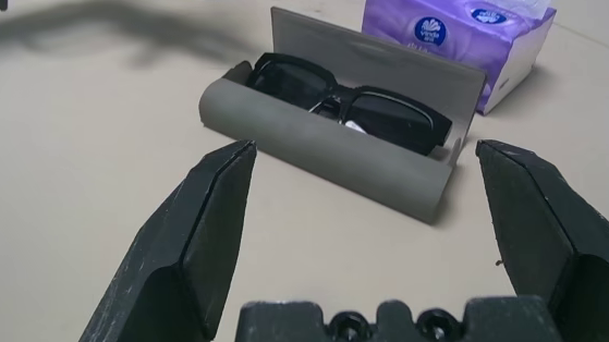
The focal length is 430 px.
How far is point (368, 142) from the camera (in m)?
0.243
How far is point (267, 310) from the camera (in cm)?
6.2
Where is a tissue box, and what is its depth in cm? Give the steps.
Position in the image: (412, 11)
Opposite edges: (363, 20), (532, 64)
Apparent size = √((532 - 363)² + (64 - 20)²) = 175 px
Actual size ≈ 14.5 cm
Depth = focal length · actual size / apparent size = 430 · 14.5 / 175 = 35.6 cm
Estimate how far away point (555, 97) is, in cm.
36.3
